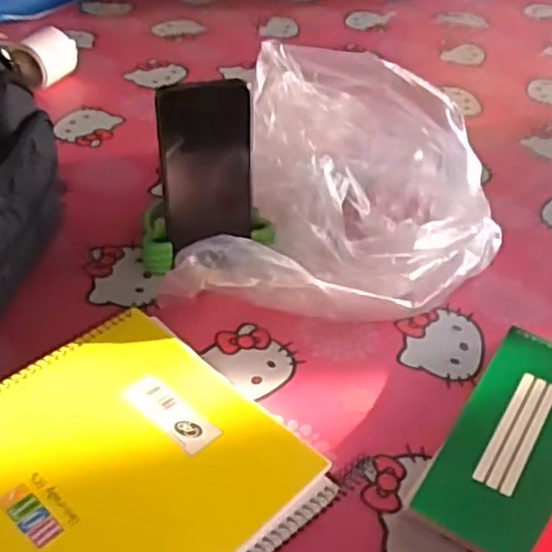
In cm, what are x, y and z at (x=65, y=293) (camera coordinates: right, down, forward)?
(-17.5, 1.5, 59.1)

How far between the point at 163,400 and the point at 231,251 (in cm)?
12.6

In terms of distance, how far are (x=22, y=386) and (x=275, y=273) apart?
0.645 ft

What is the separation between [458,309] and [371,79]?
24.9cm

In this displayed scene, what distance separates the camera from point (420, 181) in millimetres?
671

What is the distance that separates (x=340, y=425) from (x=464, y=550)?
0.121 metres

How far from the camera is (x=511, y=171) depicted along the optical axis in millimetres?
789

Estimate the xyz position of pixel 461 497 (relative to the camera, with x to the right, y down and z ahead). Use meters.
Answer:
(0.120, 0.144, 0.455)

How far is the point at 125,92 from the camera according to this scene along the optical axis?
2.942ft

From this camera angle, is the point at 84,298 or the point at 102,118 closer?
the point at 84,298

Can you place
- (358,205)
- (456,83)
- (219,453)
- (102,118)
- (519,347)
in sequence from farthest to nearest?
(456,83) → (102,118) → (358,205) → (519,347) → (219,453)

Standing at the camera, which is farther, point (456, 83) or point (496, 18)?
point (496, 18)

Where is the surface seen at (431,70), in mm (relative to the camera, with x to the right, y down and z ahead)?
(211, -279, 967)

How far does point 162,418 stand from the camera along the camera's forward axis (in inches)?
18.26

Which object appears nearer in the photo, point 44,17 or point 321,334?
point 321,334

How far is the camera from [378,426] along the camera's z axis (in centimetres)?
51.5

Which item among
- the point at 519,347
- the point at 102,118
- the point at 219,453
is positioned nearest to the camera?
the point at 219,453

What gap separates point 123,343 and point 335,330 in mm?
174

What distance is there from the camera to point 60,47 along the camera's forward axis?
2.881 ft

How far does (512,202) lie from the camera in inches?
29.05

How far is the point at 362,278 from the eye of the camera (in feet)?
1.871

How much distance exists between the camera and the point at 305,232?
0.603 metres

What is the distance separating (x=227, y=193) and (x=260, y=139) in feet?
0.221
